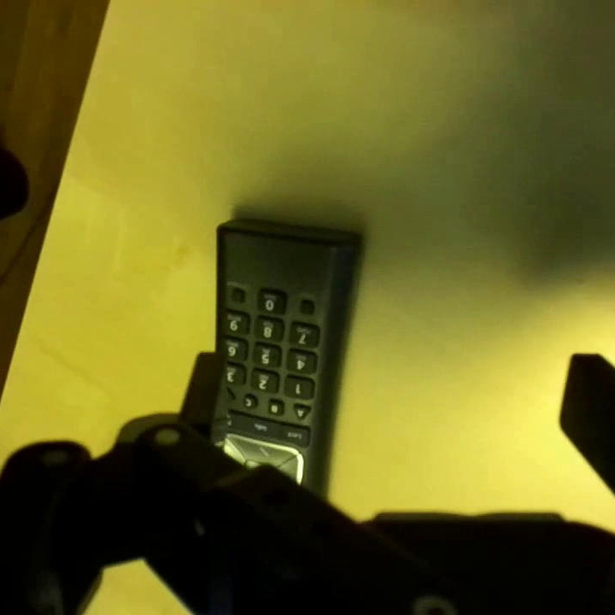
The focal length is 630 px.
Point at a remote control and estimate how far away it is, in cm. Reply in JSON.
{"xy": [285, 263], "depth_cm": 21.8}
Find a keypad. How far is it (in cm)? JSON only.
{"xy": [270, 342], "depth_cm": 22.9}
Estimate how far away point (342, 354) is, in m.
0.244
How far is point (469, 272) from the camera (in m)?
0.218
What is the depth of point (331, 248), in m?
0.211
